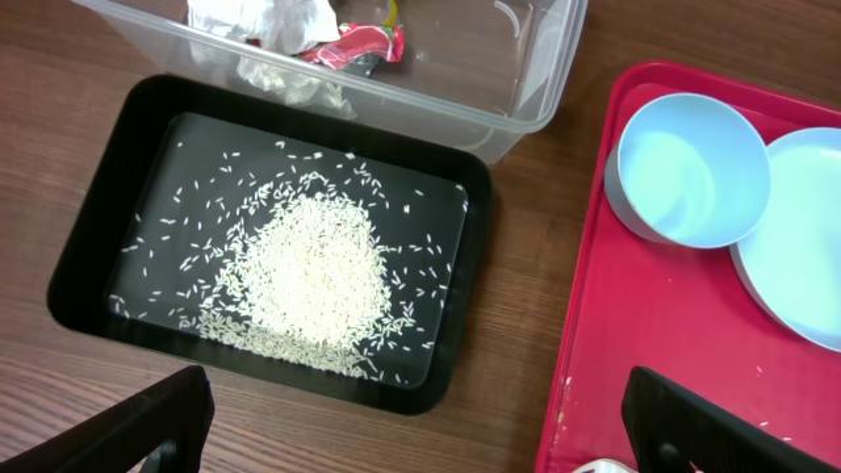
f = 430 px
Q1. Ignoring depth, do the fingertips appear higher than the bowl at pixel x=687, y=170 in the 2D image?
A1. No.

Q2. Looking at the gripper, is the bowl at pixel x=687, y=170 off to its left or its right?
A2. Pretty sure it's right.

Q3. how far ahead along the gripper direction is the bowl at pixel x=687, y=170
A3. The bowl at pixel x=687, y=170 is 11.0 in ahead.

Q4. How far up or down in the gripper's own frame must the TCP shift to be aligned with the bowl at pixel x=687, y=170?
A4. Go 1.4 in down.

